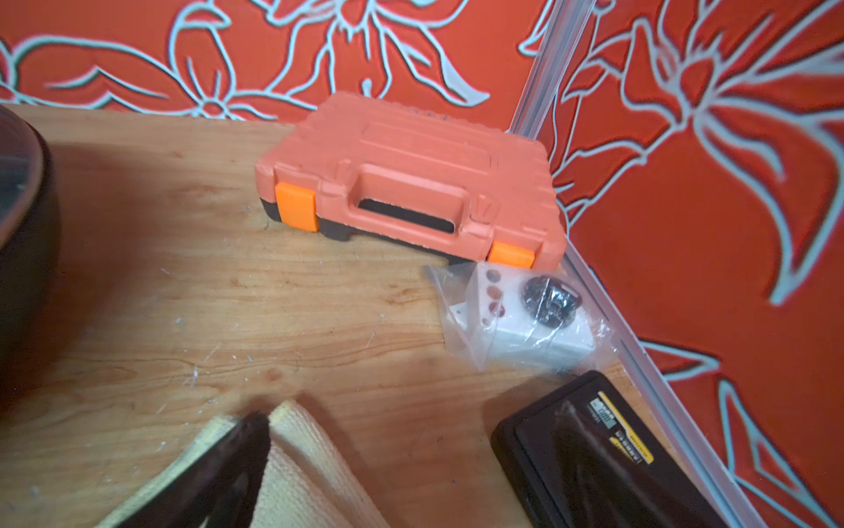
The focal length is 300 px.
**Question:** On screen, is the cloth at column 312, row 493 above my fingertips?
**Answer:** no

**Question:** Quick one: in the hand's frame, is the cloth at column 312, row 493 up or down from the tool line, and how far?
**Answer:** 7.4 centimeters down

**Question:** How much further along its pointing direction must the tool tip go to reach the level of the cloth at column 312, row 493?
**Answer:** about 1.8 centimeters

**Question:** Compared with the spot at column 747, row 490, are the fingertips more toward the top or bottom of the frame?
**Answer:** top

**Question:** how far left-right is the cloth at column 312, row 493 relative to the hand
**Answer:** 5.0 centimeters to the left

